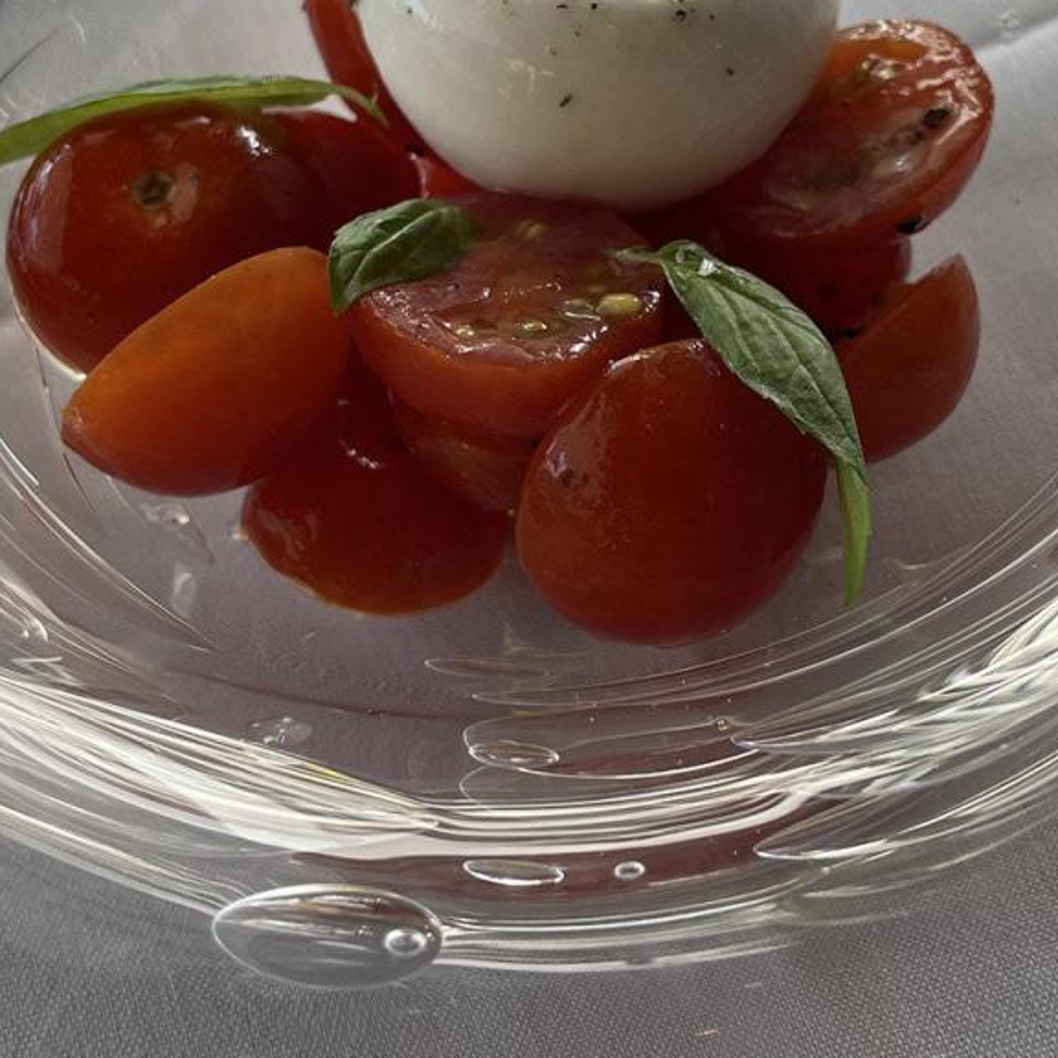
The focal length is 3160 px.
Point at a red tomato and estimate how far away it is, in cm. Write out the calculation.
Position in the image: (149, 219)
Opposite edges: (13, 283), (294, 153)
Apparent size = √((294 - 13)² + (283 - 153)²) = 310 px
Physical size ≈ 3.5 cm
Depth = focal length × physical size / apparent size = 3160 × 3.5 / 310 = 35.7 cm
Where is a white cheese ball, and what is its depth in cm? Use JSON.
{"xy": [597, 0], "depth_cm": 36.7}
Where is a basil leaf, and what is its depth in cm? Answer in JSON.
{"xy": [160, 96], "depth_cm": 36.1}
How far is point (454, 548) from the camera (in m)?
0.346
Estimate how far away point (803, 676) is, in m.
0.330
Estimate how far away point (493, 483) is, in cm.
34.3
